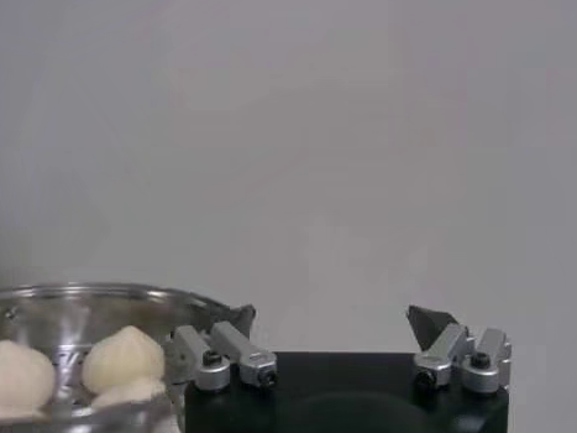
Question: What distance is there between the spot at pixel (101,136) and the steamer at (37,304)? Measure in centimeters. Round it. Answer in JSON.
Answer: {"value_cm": 46}

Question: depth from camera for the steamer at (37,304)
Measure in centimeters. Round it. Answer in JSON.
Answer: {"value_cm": 44}

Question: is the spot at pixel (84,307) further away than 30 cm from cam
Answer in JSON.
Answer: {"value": true}

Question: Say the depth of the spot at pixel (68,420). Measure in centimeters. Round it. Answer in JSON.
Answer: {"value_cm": 22}

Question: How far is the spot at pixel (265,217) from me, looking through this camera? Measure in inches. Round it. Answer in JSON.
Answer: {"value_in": 24}

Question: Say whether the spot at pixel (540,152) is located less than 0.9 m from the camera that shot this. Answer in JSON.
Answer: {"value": true}

